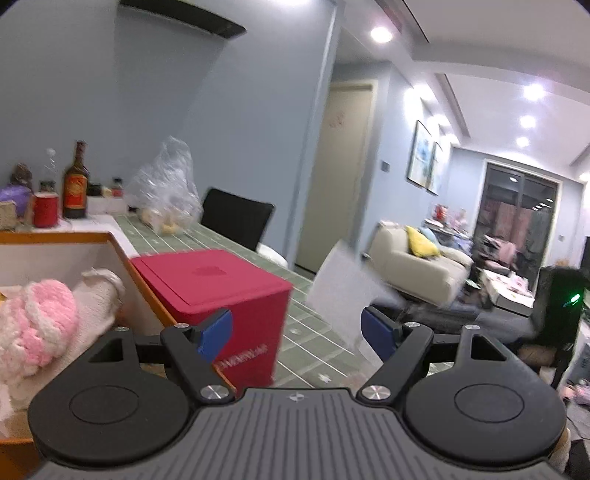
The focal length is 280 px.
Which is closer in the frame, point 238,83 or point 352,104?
point 238,83

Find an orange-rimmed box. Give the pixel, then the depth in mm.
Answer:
(122,254), 229 mm

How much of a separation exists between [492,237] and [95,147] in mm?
5552

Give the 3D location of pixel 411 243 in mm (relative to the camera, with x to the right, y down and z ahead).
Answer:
(1289, -46, 2945)

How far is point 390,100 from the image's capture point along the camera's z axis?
93.66 inches

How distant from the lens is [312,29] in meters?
1.328

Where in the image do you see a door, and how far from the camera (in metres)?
[335,170], 2.755 metres

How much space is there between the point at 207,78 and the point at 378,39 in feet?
5.675

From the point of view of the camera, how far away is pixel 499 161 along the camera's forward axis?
397.6 cm

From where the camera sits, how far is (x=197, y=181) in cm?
116.8

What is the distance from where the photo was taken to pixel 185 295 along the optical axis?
0.607ft

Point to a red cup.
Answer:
(46,208)

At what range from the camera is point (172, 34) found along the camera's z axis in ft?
2.647

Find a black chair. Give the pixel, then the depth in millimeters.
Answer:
(236,218), 893 millimeters

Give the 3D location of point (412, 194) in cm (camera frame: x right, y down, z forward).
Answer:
(149.7, -70.4, 335.6)

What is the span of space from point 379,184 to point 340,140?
0.614 meters

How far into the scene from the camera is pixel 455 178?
4467mm

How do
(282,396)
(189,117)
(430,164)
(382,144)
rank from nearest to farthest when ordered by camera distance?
(282,396) → (189,117) → (382,144) → (430,164)

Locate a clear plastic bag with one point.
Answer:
(166, 192)

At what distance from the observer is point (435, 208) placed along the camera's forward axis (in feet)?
14.163

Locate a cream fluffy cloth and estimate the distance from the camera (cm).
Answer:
(99,291), 19.0 cm

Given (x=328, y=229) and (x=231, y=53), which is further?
(x=328, y=229)

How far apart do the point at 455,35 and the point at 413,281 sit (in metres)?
2.386
